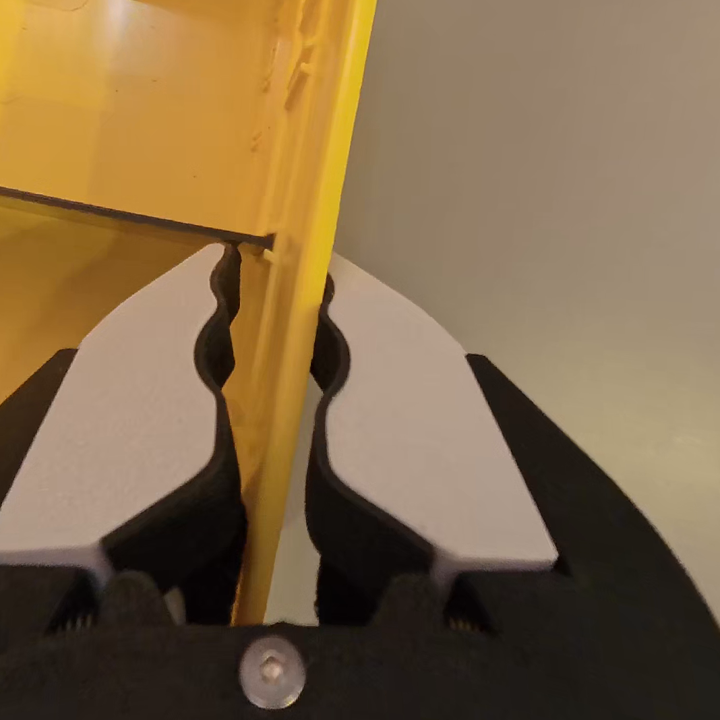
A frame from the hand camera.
depth of point (118, 48):
17 cm
point (76, 485) depth from viewpoint:
7 cm
deeper object, point (192, 135) vs the yellow bin at (353, 2):
point (192, 135)
point (35, 290)/point (454, 80) farther from lens:
point (454, 80)
